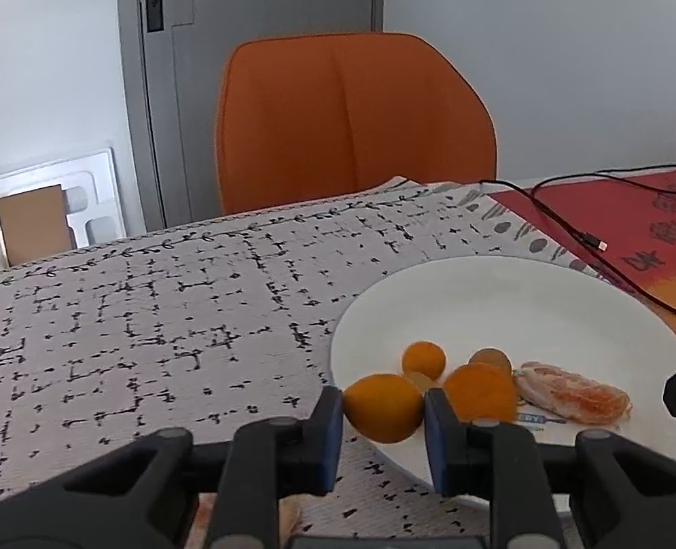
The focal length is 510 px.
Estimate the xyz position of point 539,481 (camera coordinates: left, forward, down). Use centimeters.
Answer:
(-3.3, 7.4, 3.4)

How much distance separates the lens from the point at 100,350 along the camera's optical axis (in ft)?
1.031

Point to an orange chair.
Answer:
[350, 119]

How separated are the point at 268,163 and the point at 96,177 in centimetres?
109.0

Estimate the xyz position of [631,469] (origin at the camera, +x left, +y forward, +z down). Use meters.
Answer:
(-0.054, 0.078, 0.037)

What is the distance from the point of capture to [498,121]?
47.31 inches

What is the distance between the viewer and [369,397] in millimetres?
135

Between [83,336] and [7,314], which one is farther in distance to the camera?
[7,314]

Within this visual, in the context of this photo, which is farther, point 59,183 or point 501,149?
point 59,183

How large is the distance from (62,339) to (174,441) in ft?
0.952

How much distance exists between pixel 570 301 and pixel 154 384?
0.889ft

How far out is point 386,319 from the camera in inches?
11.77

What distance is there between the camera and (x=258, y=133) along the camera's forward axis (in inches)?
26.21

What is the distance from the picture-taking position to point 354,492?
22.4 cm

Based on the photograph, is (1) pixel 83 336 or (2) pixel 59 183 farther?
(2) pixel 59 183

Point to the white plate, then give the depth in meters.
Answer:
(561,296), 0.315 meters

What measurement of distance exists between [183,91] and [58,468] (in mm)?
1486

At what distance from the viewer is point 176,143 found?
1.571 meters

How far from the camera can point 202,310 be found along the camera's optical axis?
0.356 meters
